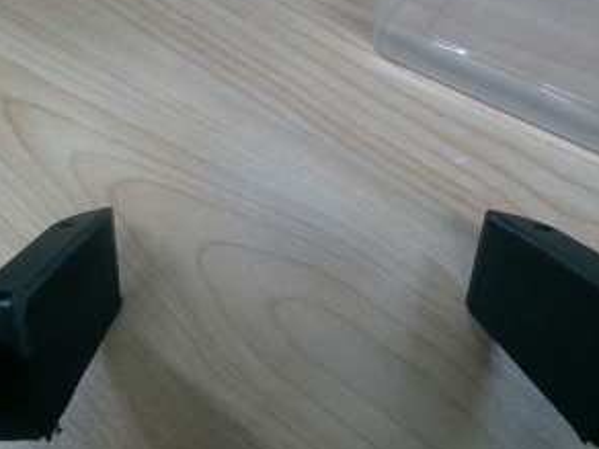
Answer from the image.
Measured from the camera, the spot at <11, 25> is 0.140 meters away.
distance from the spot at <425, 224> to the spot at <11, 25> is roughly 0.149 meters
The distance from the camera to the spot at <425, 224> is 0.122 meters.
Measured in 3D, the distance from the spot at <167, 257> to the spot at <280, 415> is 0.046 meters.
